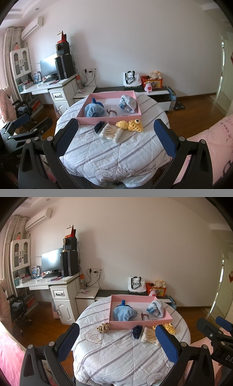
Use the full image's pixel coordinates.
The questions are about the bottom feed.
Estimate how far the beige scrunchie @ (x=103, y=327) lies from the striped quilt @ (x=116, y=354) in the physical scene.
Answer:
approximately 153 mm
How far is the white desk @ (x=48, y=283) from where the picture was taken?
Answer:
approximately 1395 mm
Need depth of the beige scrunchie @ (x=103, y=327) from the camera.
Answer:
approximately 453 mm
which is deeper point (x=65, y=314) or the pink box @ (x=130, y=325)
Answer:
point (x=65, y=314)
I'm trying to tell which is farther from the camera, the dark blue scrunchie @ (x=137, y=331) or the striped quilt @ (x=116, y=354).
Answer:
the dark blue scrunchie
